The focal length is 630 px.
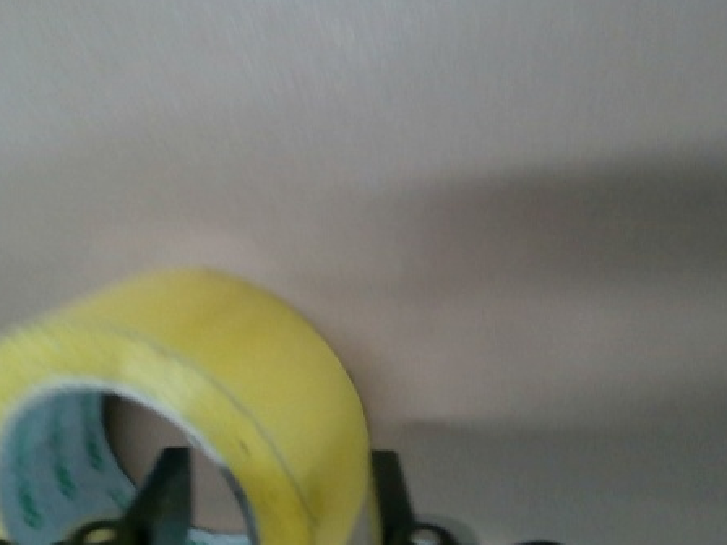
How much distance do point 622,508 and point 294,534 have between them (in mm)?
97

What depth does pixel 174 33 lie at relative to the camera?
0.590ft

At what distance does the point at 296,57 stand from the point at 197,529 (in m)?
0.159

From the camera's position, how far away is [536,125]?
16.1cm

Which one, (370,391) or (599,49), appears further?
(370,391)

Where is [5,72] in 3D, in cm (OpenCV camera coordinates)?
(-11.8, -6.6, 19.7)

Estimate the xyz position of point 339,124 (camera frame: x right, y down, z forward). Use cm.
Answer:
(-0.7, -4.2, 17.5)

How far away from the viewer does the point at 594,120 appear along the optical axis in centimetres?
15.8

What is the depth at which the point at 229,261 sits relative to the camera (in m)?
0.193

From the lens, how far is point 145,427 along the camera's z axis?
211 mm

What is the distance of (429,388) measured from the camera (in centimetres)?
18.8

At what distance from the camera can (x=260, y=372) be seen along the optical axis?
0.498 feet

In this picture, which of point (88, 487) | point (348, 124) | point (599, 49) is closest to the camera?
point (599, 49)

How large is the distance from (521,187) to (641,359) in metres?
0.054

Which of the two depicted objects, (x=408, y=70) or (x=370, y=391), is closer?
(x=408, y=70)

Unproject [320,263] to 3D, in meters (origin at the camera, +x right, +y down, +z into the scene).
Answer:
(-0.013, -0.003, 0.186)

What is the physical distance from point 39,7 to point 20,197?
2.48 inches

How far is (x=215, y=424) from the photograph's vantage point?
136 millimetres

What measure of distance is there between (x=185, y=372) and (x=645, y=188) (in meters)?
0.118

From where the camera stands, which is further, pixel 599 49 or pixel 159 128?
pixel 159 128

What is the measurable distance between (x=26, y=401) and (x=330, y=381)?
0.259 feet

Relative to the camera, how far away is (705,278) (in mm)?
159

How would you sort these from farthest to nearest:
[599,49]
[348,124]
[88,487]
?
[88,487], [348,124], [599,49]
